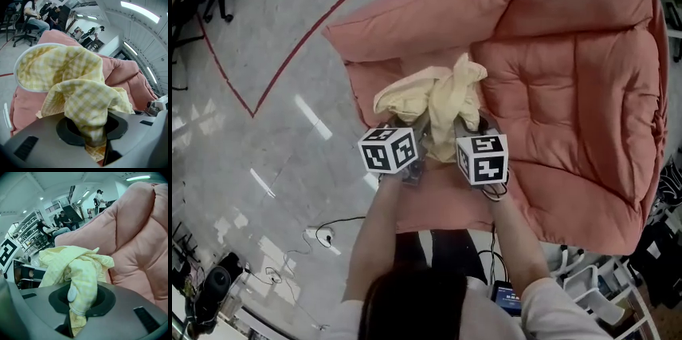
Question: What depth would a depth sensor at the camera report for the cloth at pixel column 85, row 108?
Answer: 6.0 cm

Question: Please determine how far apart the surface at column 130, row 57 and the cloth at pixel column 85, row 108 are.
Answer: 549.5 cm

Question: Tell me the distance from the camera to the surface at column 95, row 88.
Answer: 5.8 cm

Question: What's the z-distance of the surface at column 99, row 45 from the camera?
Answer: 250.1 cm

Question: Tell me the distance from the camera to the surface at column 123, row 84.
Answer: 28.6 cm

Question: depth check: the surface at column 109, row 70 vs the surface at column 98, row 50, which is farther
Answer: the surface at column 98, row 50

Question: Quick one: the surface at column 130, row 57 or the surface at column 87, row 64, which is farther out from the camera?
Answer: the surface at column 130, row 57

